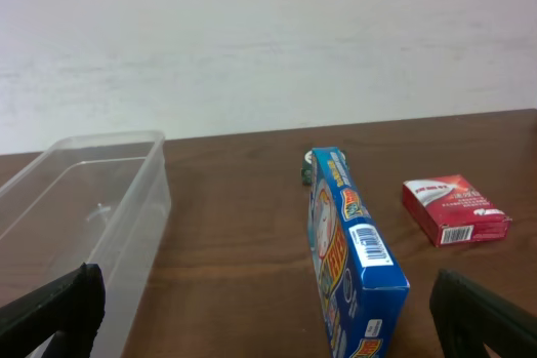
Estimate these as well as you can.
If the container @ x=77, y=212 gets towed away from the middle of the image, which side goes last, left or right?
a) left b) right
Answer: b
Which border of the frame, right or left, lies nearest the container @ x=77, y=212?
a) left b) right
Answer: a
